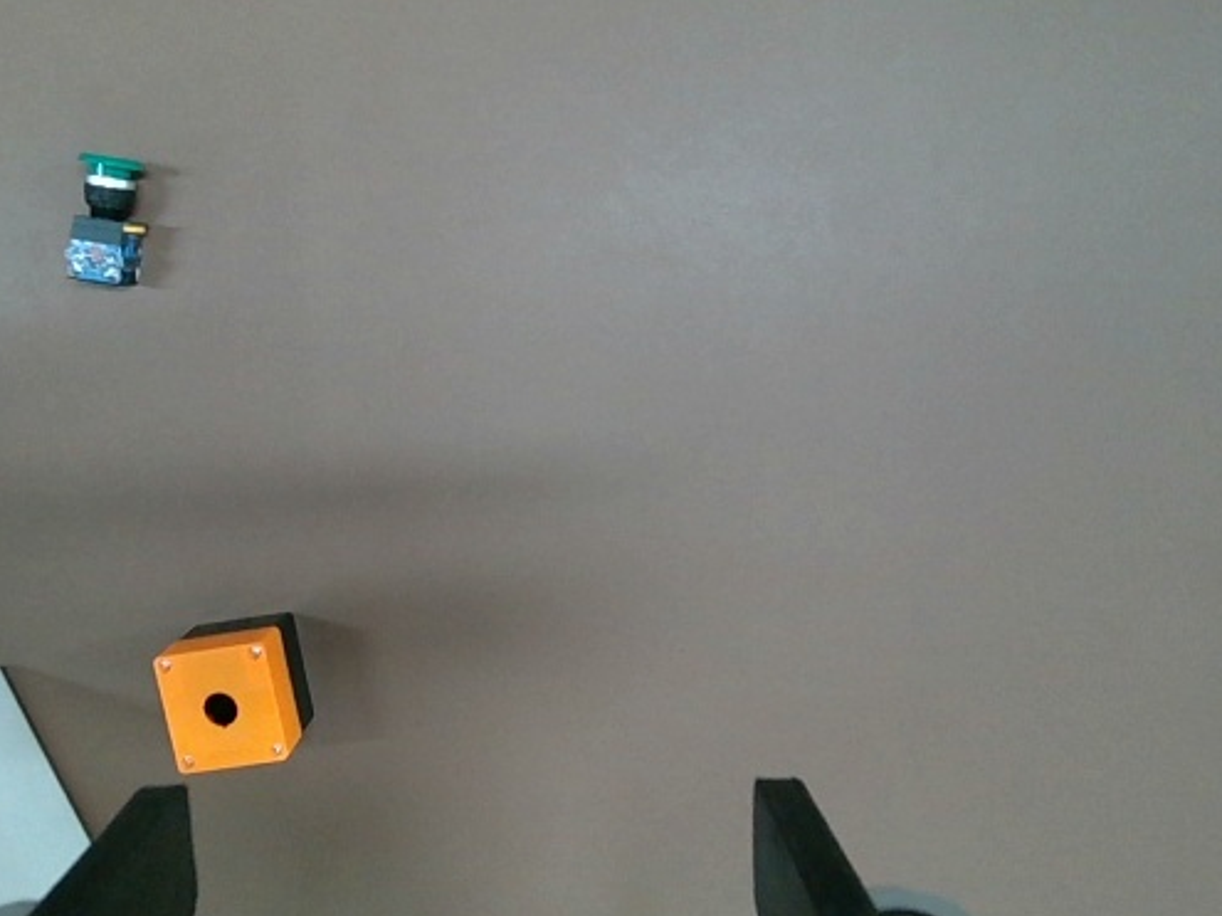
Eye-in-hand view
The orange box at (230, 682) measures 9 centimeters across.
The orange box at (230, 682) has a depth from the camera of 59 centimeters.
